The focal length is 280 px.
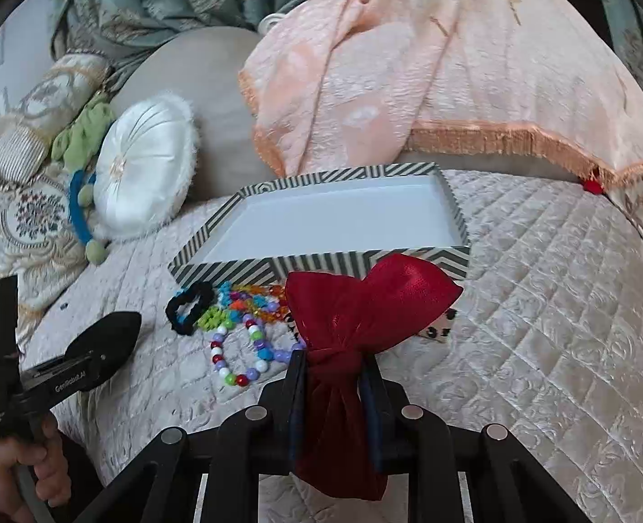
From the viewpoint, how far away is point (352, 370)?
10.1cm

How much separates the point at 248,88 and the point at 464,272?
557mm

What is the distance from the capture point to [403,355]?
18.1 centimetres

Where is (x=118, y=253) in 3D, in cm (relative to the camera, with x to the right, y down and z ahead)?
(-48.4, -3.2, 53.9)

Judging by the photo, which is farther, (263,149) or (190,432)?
(263,149)

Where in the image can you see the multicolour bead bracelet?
[239,352]

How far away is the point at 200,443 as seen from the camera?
63 millimetres

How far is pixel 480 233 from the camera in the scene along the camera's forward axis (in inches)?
10.91

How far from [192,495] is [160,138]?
65.1cm

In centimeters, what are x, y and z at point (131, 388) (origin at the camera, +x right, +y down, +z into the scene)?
(-18.5, 11.6, 20.3)

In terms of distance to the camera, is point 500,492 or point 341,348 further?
point 341,348

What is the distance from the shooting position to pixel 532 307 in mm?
180

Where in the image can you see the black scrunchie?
(189,307)

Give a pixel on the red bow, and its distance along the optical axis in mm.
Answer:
[370,302], 121 mm

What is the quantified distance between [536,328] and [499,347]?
0.130 ft

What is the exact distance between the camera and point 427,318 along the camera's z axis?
109 millimetres

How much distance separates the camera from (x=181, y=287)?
32.3 cm

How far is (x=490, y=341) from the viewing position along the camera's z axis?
169 mm

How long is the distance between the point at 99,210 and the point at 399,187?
0.74 metres

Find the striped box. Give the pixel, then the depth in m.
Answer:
(234, 271), 0.278 m

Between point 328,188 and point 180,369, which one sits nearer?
point 180,369
